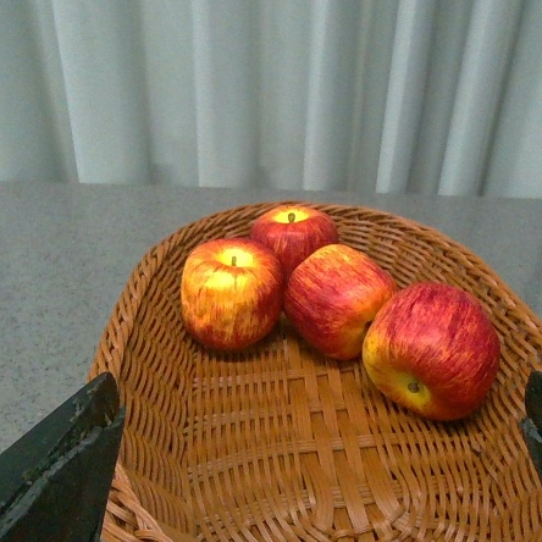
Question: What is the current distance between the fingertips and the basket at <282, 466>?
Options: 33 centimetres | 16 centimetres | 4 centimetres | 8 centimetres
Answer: 16 centimetres

